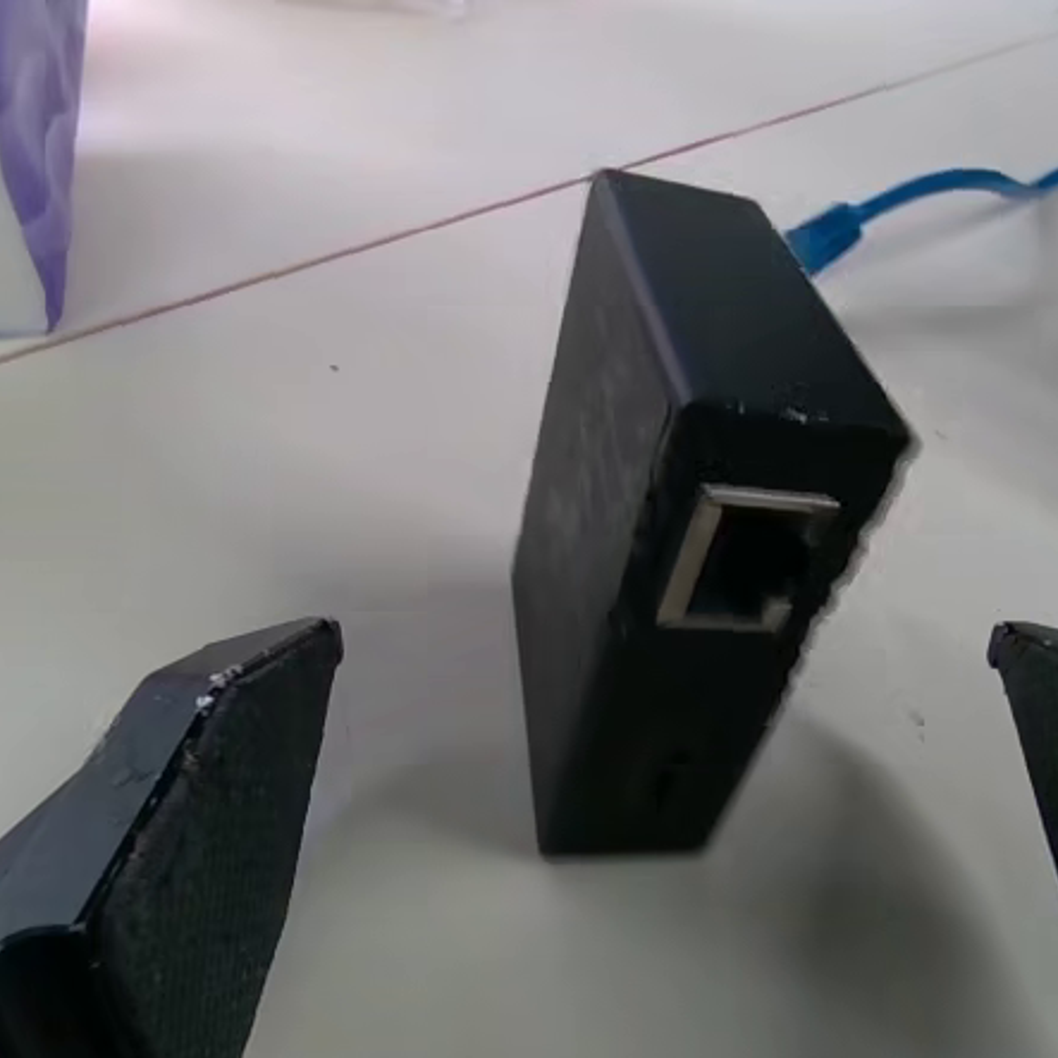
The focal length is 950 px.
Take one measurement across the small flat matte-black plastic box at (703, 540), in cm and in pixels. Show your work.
Physical span ≈ 7.0 cm
Opposite edges: (639, 853), (769, 221)
Apparent span = sqrt((769 - 639)^2 + (853 - 221)^2) = 645 px
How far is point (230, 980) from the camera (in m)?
0.071
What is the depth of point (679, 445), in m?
0.073
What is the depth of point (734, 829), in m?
0.111
